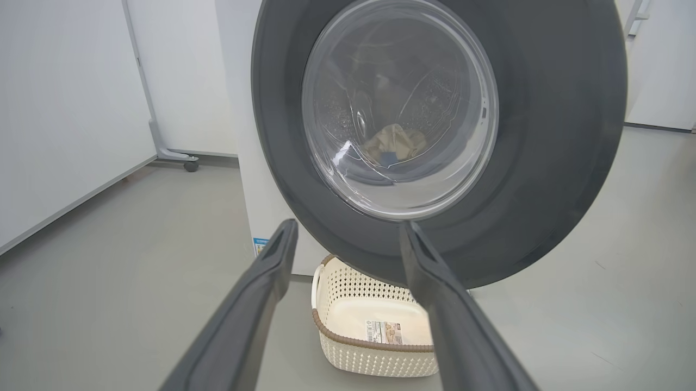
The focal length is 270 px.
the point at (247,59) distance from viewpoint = 43.7 cm
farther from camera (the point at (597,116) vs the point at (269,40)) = the point at (269,40)
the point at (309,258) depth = 64.7 cm
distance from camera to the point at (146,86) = 103.0 cm
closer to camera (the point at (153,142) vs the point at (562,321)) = the point at (562,321)
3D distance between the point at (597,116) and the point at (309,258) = 57.9 cm
